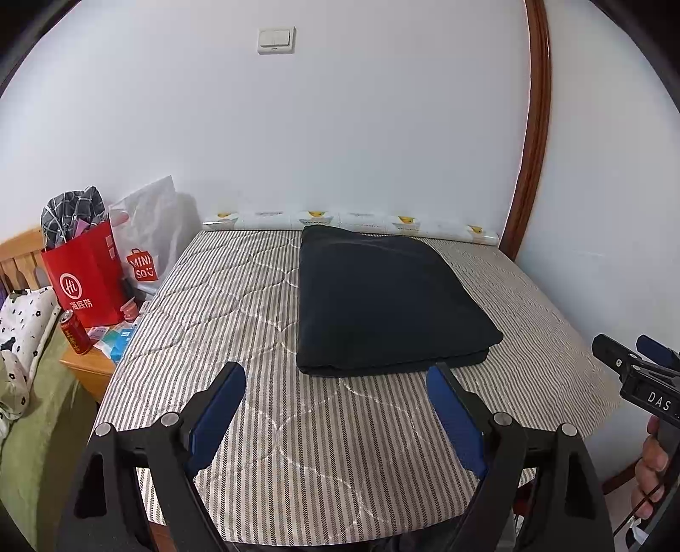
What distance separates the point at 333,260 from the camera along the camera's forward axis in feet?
1.40

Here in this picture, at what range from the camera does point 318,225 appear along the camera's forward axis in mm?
604

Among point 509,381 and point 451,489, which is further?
point 509,381

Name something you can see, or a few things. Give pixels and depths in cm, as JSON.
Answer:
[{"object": "dark garment", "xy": [383, 297], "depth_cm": 34.9}, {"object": "striped mattress", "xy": [255, 425], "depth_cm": 24.5}]

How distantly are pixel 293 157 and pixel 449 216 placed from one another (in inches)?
18.48

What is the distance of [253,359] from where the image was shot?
1.049 feet

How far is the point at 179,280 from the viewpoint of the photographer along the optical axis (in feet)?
1.44

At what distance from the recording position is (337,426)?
0.836 ft

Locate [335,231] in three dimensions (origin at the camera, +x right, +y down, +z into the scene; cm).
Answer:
(0.0, -13.9, 58.1)

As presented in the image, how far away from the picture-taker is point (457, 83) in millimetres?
473

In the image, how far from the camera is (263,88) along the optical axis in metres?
0.46

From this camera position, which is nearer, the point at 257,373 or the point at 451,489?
the point at 451,489

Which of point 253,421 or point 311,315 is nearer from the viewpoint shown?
point 253,421

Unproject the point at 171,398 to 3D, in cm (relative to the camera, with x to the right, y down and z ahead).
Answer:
(-19.8, 12.6, 25.0)

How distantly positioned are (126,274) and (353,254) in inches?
24.61

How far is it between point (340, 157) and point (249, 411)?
58.3cm

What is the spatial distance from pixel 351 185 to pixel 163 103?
0.57 m

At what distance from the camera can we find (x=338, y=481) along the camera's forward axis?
0.666ft
